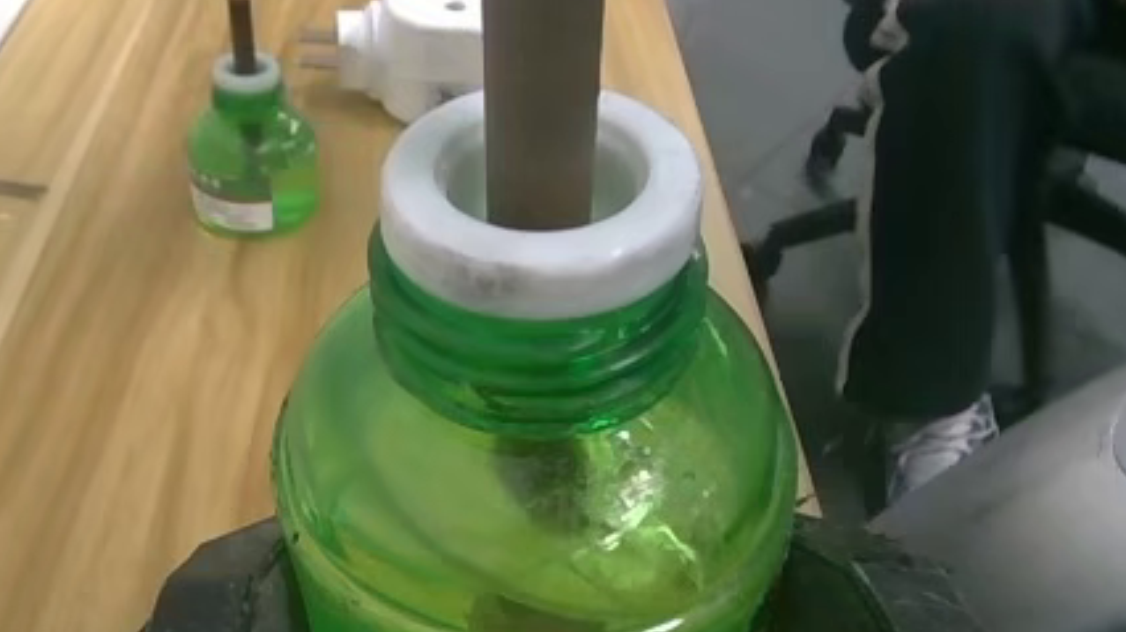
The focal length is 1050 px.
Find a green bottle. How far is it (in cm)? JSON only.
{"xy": [532, 458], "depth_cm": 7.5}
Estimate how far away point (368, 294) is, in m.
0.081
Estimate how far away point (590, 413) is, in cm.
7.3
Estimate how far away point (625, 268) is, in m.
0.065
